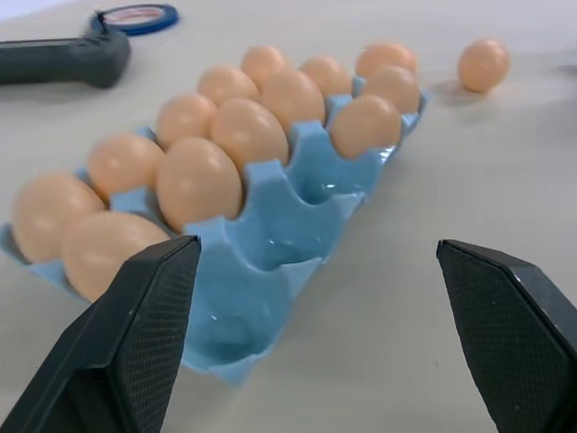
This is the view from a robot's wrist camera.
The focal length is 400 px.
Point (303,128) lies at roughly 21.4 cm from the camera.
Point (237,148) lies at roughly 19.2 cm from the camera.
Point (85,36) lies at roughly 37.9 cm from the camera.
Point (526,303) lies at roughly 6.6 cm from the camera.
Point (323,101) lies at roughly 25.2 cm from the camera.
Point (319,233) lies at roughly 18.1 cm from the camera.
